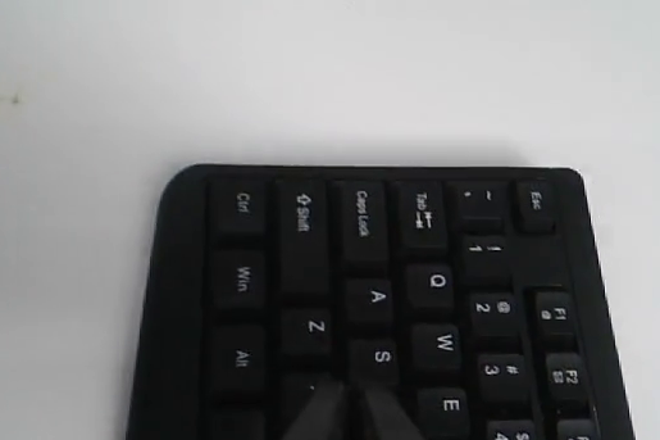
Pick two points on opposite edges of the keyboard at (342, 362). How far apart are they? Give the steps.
True size ≈ 14.3 cm
Edge pixels: (140, 341), (623, 393)
Apparent size = √((623 − 140)² + (393 − 341)²) = 486 px
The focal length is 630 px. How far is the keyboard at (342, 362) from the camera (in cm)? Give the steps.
Distance = focal length × true size / apparent size = 630 × 14.3 / 486 = 18.5 cm
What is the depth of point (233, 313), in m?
0.18
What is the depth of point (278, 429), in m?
0.17
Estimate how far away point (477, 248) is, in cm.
19.6
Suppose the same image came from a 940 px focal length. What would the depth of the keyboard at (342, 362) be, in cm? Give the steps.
Distance = focal length × true size / apparent size = 940 × 14.3 / 486 = 27.7 cm
